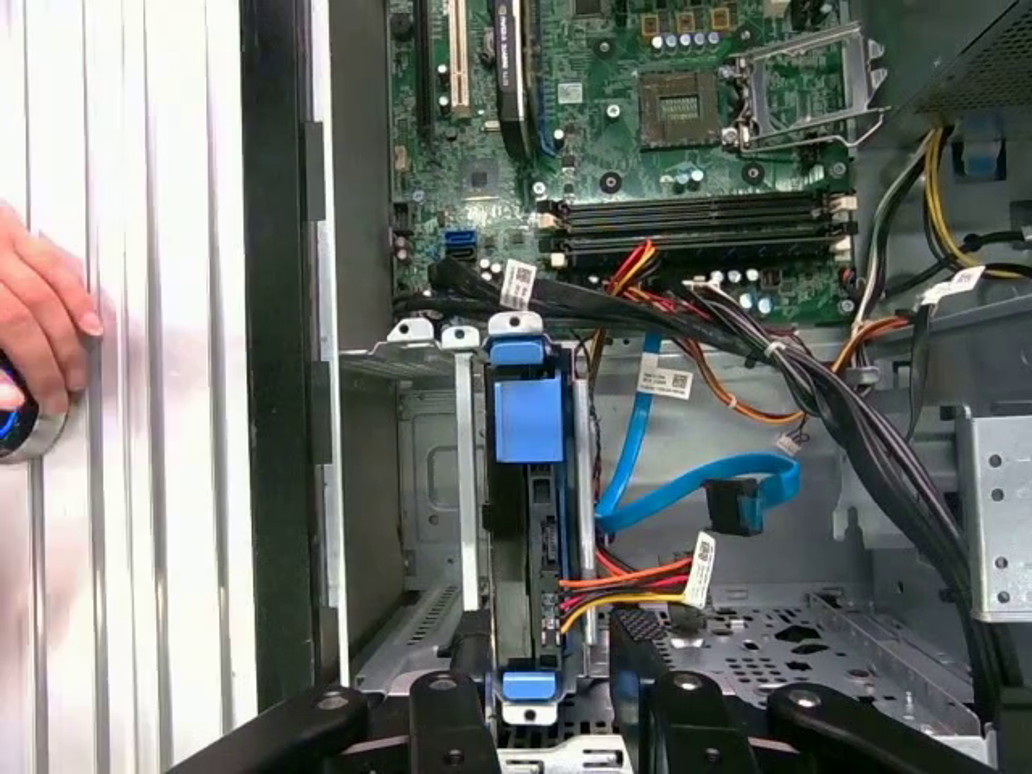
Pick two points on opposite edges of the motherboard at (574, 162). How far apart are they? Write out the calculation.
True span ≈ 24.3 cm
Edge pixels: (392, 162), (850, 162)
Span in the image = 850 - 392 = 458 px
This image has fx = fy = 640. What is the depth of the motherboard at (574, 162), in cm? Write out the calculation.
Depth = focal length · true span / span in the image = 640 · 24.3 / 458 = 34.0 cm
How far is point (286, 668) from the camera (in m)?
0.191
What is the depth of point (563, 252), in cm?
32.7
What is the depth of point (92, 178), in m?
0.391
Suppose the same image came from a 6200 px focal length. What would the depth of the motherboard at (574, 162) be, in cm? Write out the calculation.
Depth = focal length · true span / span in the image = 6200 · 24.3 / 458 = 329.0 cm
